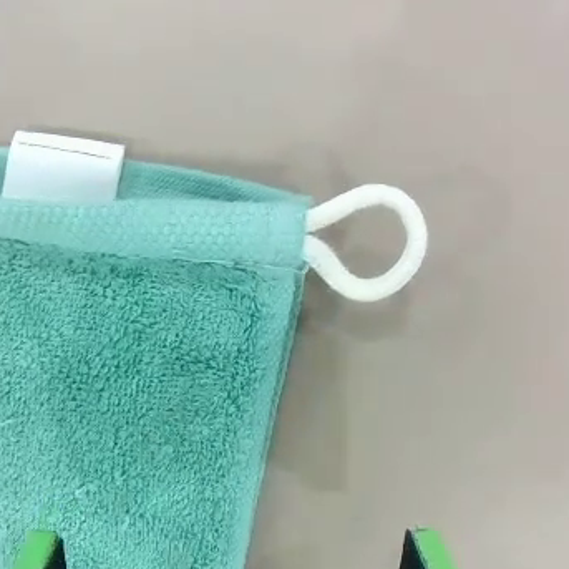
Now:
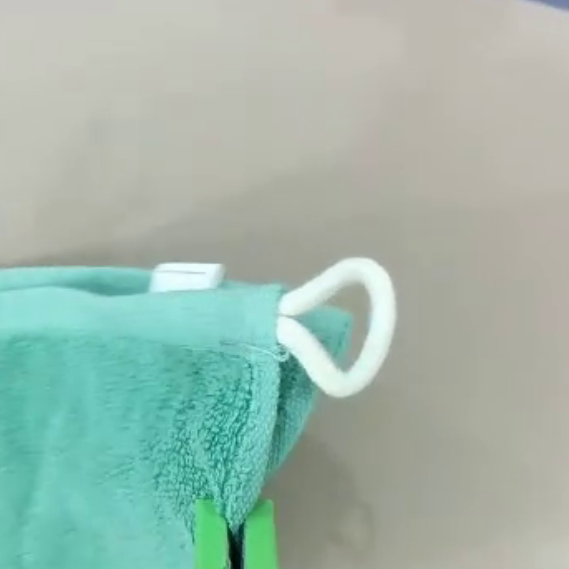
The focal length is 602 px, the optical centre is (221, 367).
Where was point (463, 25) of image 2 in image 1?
out of view
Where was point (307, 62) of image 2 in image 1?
out of view
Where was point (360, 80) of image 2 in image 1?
out of view
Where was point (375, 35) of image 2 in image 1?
out of view
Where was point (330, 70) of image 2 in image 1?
out of view
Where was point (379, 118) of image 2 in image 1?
out of view
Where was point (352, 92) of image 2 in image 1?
out of view
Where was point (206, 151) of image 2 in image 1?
out of view
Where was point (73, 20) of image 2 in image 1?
out of view
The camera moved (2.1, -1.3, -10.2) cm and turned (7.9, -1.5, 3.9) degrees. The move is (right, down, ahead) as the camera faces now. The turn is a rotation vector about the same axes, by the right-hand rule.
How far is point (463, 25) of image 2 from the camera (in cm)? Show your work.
Same point in image 1: out of view, so can't triangulate
Estimated depth ≈ 23.6 cm
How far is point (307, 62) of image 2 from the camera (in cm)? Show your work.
Same point in image 1: out of view, so can't triangulate
Estimated depth ≈ 24.3 cm
